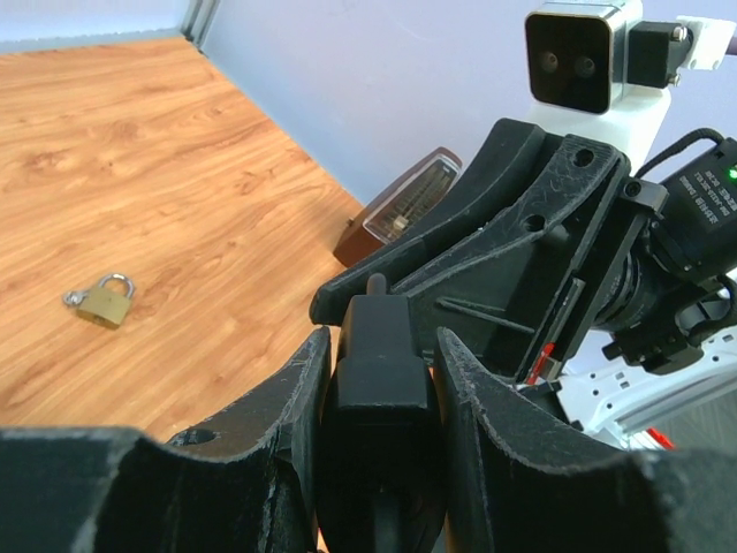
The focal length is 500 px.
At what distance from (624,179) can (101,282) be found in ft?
1.507

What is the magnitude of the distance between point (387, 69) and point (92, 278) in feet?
1.733

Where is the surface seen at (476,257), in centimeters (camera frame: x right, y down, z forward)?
(3.9, -0.7, 17.8)

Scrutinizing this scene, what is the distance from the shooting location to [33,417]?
386 mm

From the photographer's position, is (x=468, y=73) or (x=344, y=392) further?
(x=468, y=73)

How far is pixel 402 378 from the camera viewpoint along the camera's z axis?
0.344 feet

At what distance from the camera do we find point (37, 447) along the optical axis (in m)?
0.035

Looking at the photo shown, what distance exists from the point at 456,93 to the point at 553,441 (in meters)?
0.748

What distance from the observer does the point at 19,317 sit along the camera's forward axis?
16.58 inches

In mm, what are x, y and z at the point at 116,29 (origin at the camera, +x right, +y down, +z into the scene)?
(-353, -347, 711)

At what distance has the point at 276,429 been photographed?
3.07 inches

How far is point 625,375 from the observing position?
513 mm

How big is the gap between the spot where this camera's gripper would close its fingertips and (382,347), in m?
0.035

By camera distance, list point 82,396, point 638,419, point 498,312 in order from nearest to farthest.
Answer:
1. point 498,312
2. point 82,396
3. point 638,419

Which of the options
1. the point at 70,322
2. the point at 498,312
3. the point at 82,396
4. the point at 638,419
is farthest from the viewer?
the point at 638,419

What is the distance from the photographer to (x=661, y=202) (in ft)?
0.600

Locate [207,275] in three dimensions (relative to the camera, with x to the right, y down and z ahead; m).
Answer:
(-0.176, 0.000, 0.555)

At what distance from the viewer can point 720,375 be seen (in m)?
0.457

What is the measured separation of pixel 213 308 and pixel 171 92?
0.351 m

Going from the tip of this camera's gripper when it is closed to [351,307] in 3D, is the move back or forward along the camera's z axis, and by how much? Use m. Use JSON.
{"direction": "back", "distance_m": 0.020}

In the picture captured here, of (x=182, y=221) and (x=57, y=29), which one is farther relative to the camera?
(x=57, y=29)

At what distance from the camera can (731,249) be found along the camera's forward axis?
0.215 metres

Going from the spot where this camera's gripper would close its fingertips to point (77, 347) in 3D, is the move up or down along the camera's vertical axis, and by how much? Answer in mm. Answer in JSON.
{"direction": "down", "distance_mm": 42}

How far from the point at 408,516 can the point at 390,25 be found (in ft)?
2.538

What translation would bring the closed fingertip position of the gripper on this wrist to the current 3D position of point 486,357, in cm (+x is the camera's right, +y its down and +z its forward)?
(4.1, 1.3, 4.2)

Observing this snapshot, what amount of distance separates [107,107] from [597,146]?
612mm

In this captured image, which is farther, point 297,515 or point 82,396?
point 82,396
